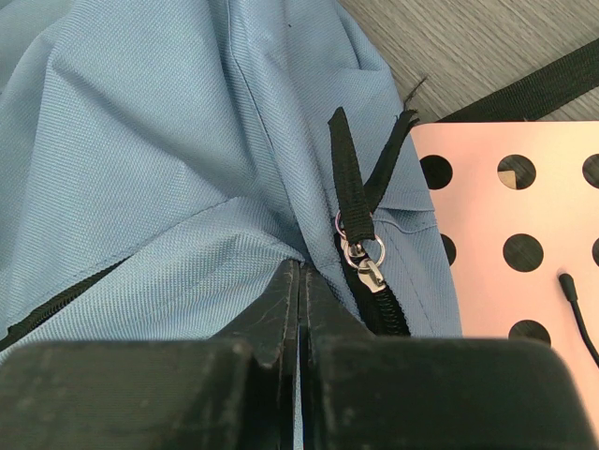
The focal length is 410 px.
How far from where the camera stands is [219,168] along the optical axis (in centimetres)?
16.0

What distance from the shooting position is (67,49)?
171 mm

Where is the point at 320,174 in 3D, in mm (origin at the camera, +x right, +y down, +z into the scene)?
(8, -18, 146)

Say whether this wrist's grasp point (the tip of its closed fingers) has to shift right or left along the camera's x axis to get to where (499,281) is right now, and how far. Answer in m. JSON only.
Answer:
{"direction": "right", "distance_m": 0.101}

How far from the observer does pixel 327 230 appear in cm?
13.4

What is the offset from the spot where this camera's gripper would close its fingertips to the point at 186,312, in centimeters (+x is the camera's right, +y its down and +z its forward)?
(-4.1, 1.5, 0.0)

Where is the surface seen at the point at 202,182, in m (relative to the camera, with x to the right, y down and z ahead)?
(-0.036, -0.016, 0.151)

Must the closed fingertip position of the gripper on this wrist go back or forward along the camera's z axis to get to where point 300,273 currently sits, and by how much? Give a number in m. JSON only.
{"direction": "back", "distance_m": 0.021}

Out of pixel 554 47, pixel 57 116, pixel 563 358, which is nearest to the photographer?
pixel 57 116

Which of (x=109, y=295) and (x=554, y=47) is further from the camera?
(x=554, y=47)

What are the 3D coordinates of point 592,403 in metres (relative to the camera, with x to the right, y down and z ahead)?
(0.138, 0.084, 0.185)

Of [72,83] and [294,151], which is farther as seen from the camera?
[72,83]

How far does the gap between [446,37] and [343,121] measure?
0.482ft

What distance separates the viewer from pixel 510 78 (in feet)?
0.78

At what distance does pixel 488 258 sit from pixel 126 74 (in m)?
0.19

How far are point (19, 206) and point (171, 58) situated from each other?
96mm

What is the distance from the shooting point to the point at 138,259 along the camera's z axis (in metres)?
0.14

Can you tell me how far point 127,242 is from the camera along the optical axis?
5.78 inches

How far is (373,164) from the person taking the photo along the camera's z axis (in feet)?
0.51

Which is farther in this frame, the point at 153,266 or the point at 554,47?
the point at 554,47

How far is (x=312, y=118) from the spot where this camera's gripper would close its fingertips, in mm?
59

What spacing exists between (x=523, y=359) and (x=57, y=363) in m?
0.04

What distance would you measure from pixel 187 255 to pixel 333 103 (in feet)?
0.27

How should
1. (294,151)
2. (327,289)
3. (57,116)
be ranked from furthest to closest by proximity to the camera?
(57,116), (294,151), (327,289)

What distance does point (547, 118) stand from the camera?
23.3 centimetres

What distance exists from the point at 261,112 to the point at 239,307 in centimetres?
7.2

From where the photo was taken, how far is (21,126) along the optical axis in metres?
0.19
